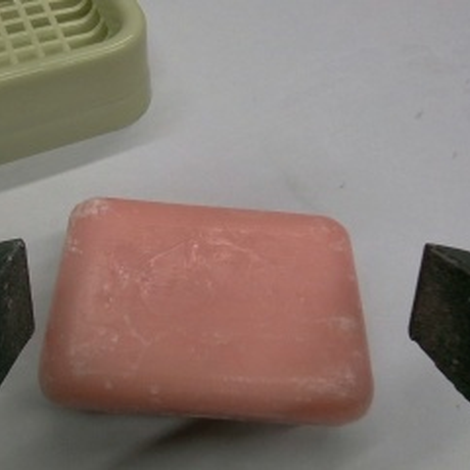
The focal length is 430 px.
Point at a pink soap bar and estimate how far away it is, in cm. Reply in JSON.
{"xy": [204, 318], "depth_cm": 9.9}
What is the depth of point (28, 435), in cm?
11.0
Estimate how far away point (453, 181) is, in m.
0.162
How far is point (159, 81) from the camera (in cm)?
17.7
